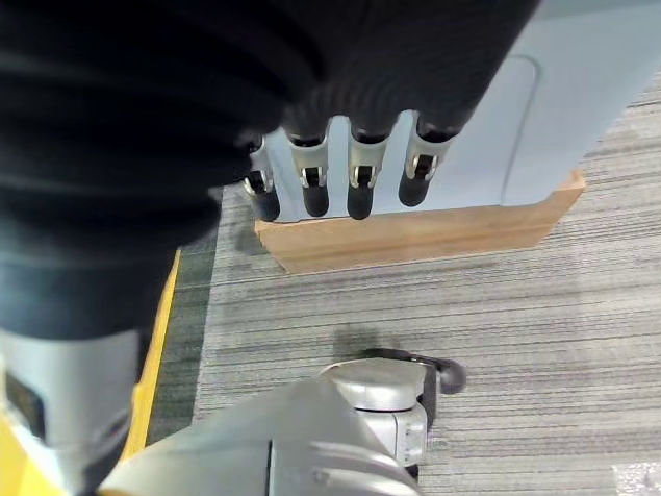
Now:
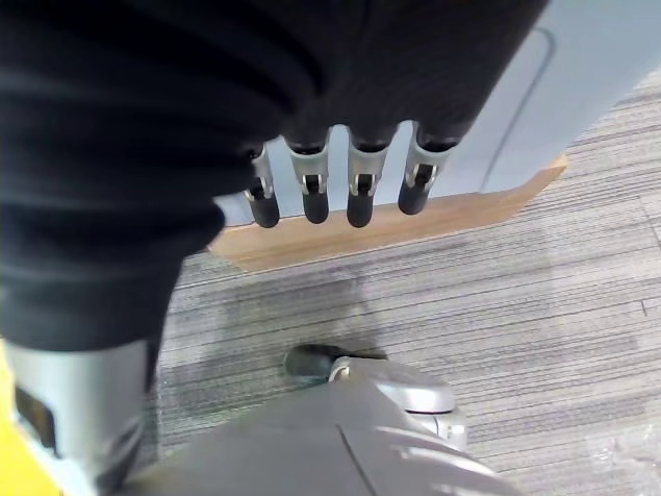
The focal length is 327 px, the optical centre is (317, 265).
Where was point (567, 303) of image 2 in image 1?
[597, 328]
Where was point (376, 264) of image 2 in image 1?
[406, 275]
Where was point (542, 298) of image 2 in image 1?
[570, 321]
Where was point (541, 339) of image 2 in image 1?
[568, 361]
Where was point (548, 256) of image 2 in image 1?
[577, 282]
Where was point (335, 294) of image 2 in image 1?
[365, 299]
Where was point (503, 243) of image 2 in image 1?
[531, 266]
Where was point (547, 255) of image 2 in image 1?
[576, 281]
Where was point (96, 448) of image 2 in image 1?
on the gripper
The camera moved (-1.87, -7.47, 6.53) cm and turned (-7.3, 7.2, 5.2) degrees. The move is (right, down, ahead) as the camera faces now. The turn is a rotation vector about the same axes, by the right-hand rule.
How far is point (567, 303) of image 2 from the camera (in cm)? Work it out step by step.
Same point in image 1: (597, 328)
Lens distortion: small
Without the rotation = (597, 328) rotated by (7.3, -7.2, -5.2) degrees = (532, 261)
Parallax in y = 261 - 303 = -42 px
Pixels from centre = 261 - 265 = -4 px
Depth = (focal length * move down - pixels from centre * move ahead) / parallax = (327 * (-7.47) - (-4) * 6.53) / (-42) = (-2442.69 - (-26.12)) / (-42) = -2416.57 / (-42) = 57.5 cm
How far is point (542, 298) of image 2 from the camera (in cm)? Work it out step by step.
Same point in image 1: (570, 321)
Lens distortion: small
Without the rotation = (570, 321) rotated by (7.3, -7.2, -5.2) degrees = (510, 257)
Parallax in y = 257 - 298 = -41 px
Pixels from centre = 257 - 265 = -8 px
Depth = (focal length * move down - pixels from centre * move ahead) / parallax = (327 * (-7.47) - (-8) * 6.53) / (-41) = (-2442.69 - (-52.24)) / (-41) = -2390.45 / (-41) = 58.3 cm
